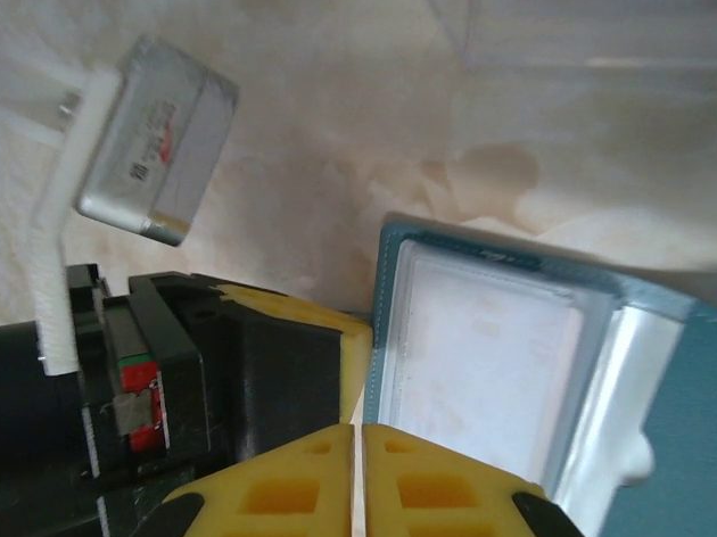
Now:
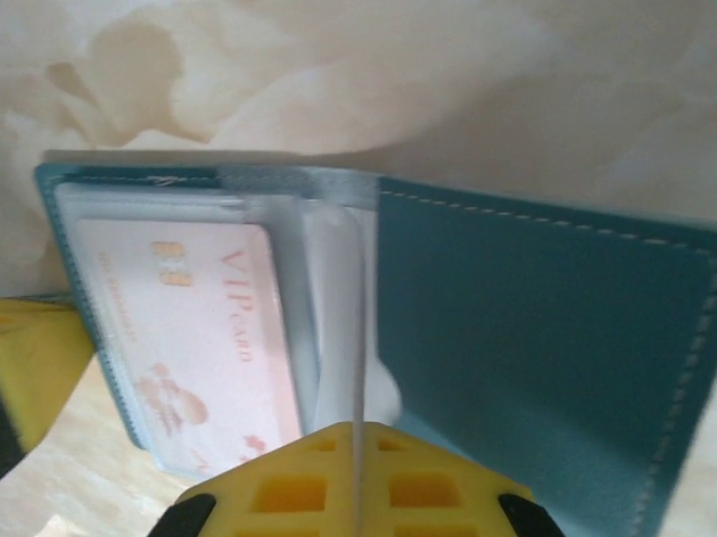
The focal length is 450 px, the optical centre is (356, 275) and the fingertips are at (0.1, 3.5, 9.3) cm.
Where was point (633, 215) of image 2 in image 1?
out of view
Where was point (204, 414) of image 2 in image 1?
[459, 429]
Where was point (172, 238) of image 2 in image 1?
[495, 300]
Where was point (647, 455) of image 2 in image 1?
out of view
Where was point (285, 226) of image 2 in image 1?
[596, 316]
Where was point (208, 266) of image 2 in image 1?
[520, 327]
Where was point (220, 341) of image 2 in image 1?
[503, 381]
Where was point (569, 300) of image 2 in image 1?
out of view
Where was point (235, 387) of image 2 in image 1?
[501, 418]
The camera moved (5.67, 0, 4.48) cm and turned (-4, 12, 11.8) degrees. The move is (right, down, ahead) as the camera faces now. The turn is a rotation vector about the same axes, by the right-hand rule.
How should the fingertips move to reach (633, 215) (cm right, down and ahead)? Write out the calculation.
Match in image 1: out of view, so can't triangulate
Estimated depth ≈ 7.8 cm
Right of the camera = (x - centre x) * depth / focal length = (633 - 356) * 7.8 / 450 = 4.8 cm
Down from the camera = (y - centre y) * depth / focal length = (215 - 275) * 7.8 / 450 = -1.0 cm
From the fingertips = (right, down, depth) - fingertips = (4.8, -1.0, 7.8) - (0.1, 3.5, 9.3) = (4.7, -4.5, -1.5) cm
Would the fingertips close on that exact spot? no
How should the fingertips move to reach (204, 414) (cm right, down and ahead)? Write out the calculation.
Match in image 1: (459, 429)
Lens distortion: small
With the camera's turn undone = (459, 429) rotated by (4, -12, -11.8) degrees = (387, 377)
Disparity in x = 387 - 204 = 183 px
Pixels from centre = 387 - 356 = 31 px
Depth = (focal length * move right - pixels from centre * move ahead) / disparity = (450 * 5.67 - 31 * 4.48) / 183 = (2551.5 - 138.88) / 183 = 2412.62 / 183 = 13.2 cm
Right of the camera = (x - centre x) * depth / focal length = (204 - 356) * 13.2 / 450 = -4.5 cm
Down from the camera = (y - centre y) * depth / focal length = (414 - 275) * 13.2 / 450 = 4.1 cm
From the fingertips = (right, down, depth) - fingertips = (-4.5, 4.1, 13.2) - (0.1, 3.5, 9.3) = (-4.6, 0.6, 3.9) cm
Would the fingertips close on that exact spot? no
